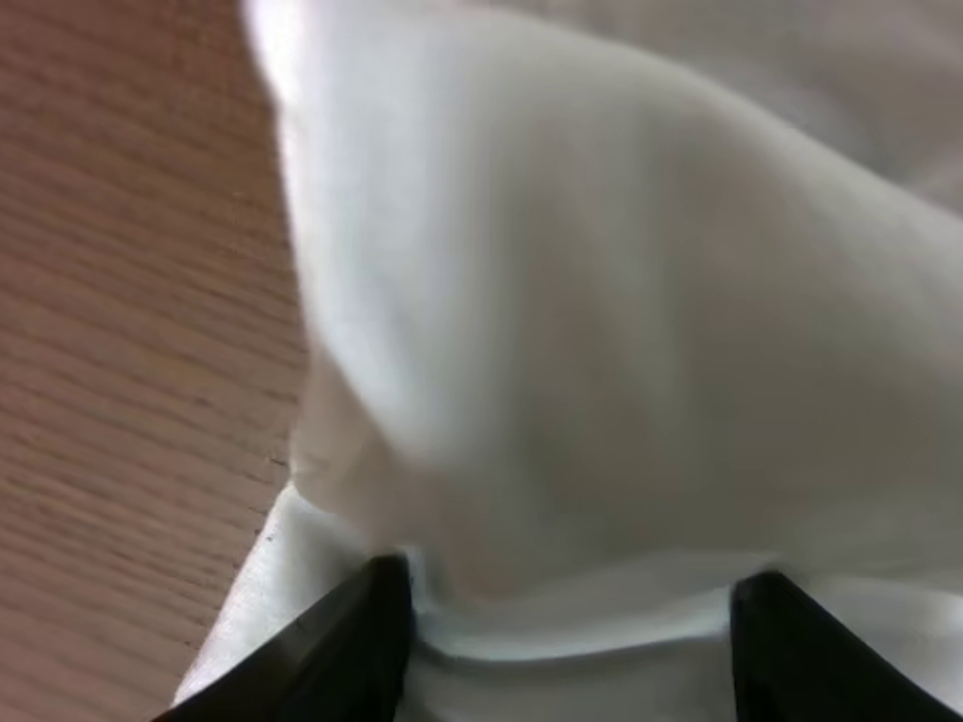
Q1. The cloth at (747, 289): how far in front of the fingers, along the direction the hand points, in inches?
A1. 0.6 inches

Q2. what's the side-to-side gap from the fingers to the cloth
[inches]
A2. right by 1.1 inches

Q3. What vertical offset, in the gripper frame, lies between the cloth and the gripper's approach axis, in inches?
A3. up by 1.6 inches

